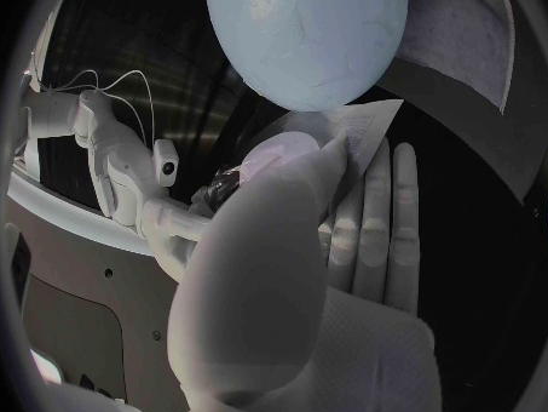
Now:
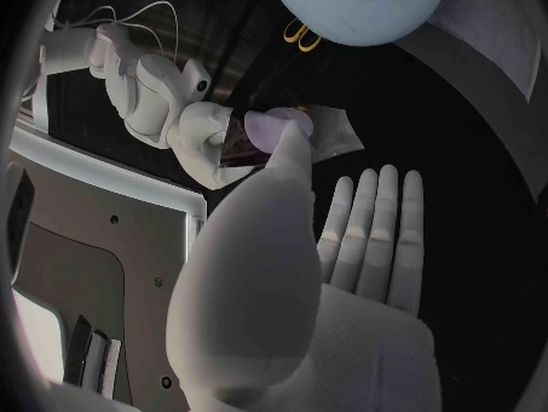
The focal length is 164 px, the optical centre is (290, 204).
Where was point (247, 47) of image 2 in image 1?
[229, 94]
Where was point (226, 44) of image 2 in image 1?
[209, 93]
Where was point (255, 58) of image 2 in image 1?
[237, 104]
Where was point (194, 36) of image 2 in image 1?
[177, 88]
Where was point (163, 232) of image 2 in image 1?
[159, 283]
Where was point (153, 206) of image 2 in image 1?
[146, 258]
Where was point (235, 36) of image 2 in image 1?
[216, 85]
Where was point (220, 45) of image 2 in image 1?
[203, 94]
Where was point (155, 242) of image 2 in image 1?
[151, 295]
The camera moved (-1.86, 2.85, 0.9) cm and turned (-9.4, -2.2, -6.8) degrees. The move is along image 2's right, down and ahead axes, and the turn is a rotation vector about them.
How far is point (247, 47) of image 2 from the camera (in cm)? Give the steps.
Match in image 1: (229, 94)
Lens distortion: too large to triangulate
Depth by eye ≈ 94.5 cm
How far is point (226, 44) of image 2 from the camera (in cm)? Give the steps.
Match in image 1: (209, 93)
Lens distortion: too large to triangulate
Depth by eye ≈ 88.1 cm
